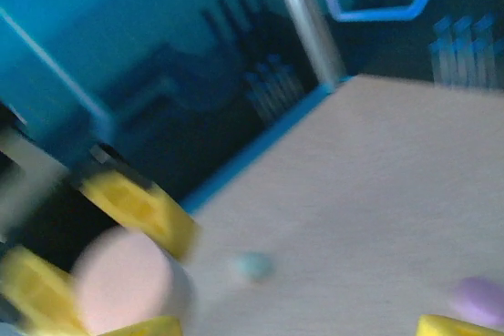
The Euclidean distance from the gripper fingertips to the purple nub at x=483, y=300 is 35 cm.
